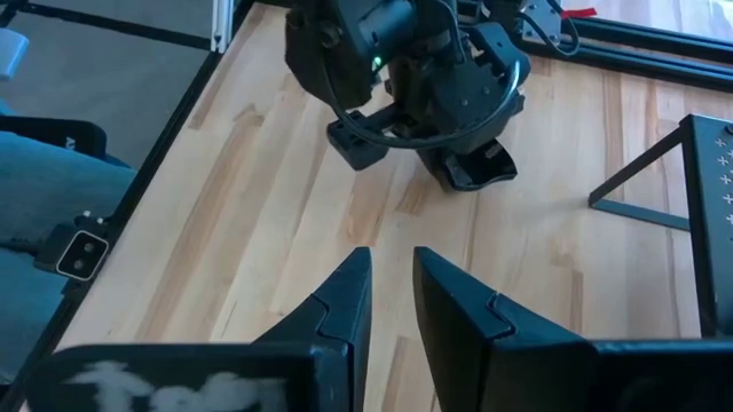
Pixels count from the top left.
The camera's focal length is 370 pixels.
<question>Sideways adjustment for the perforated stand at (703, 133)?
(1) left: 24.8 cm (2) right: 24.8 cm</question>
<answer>2</answer>
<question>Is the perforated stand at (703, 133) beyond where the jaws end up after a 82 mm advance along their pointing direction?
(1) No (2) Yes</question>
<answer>2</answer>
